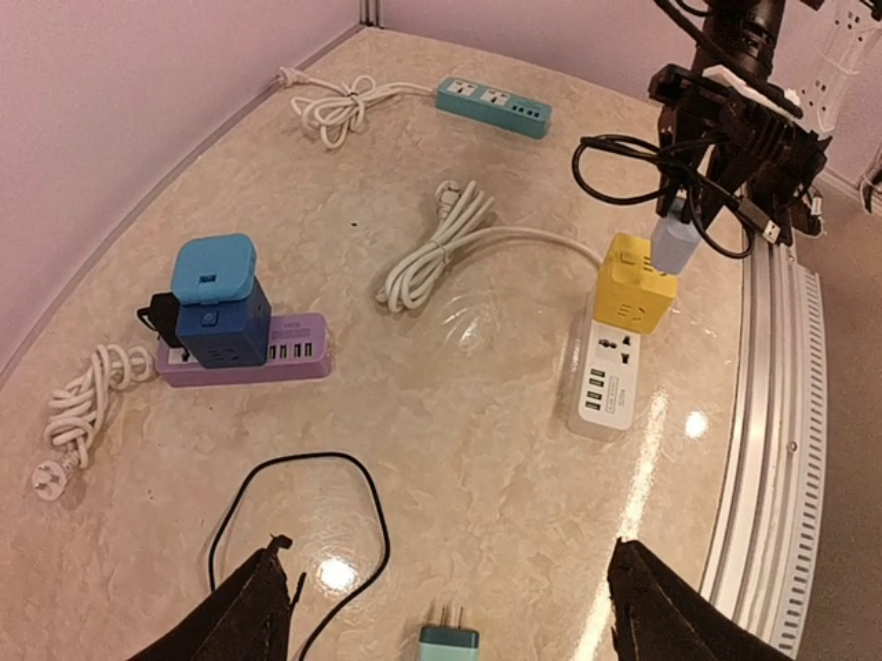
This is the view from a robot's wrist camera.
Query: Which side of the purple power strip are the jaws on in the picture, left or right?
Result: Right.
Query: Consider the plug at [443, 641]. Is the purple power strip to its right or its left in the image?
Result: Left.
Query: In the displayed image, does the plug lie down or up relative to the purple power strip?
Result: Down.
